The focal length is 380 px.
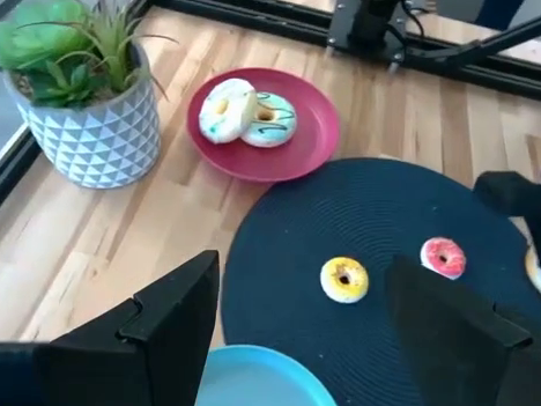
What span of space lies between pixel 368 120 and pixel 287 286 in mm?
303

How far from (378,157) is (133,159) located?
12.84 inches

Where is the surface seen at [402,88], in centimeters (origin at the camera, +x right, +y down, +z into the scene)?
(22.3, -19.2, 62.7)

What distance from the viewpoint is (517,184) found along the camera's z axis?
0.373m

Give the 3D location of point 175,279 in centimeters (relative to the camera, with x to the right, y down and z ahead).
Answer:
(-2.2, 1.7, 8.5)

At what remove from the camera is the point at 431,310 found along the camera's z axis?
0.255 feet

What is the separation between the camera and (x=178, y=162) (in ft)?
1.615

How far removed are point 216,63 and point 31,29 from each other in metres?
0.312

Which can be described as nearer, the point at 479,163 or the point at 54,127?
the point at 54,127

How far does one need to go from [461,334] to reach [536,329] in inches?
0.47

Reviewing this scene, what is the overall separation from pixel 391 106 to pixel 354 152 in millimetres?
127

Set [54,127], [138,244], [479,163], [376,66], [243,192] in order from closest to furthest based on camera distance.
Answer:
[54,127], [138,244], [243,192], [479,163], [376,66]

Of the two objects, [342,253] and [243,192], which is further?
[243,192]

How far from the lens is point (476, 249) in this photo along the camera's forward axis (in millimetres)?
456

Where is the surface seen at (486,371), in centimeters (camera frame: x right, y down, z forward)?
(3.6, 2.8, 6.1)

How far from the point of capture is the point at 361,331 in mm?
388

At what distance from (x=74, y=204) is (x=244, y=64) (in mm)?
348

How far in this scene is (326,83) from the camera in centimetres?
61.3

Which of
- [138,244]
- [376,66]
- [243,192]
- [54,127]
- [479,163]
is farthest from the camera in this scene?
[376,66]

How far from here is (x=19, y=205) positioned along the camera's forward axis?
0.431m

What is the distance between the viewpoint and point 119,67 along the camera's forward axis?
361mm

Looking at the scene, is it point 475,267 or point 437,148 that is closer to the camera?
point 475,267

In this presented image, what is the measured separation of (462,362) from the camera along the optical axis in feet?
0.222
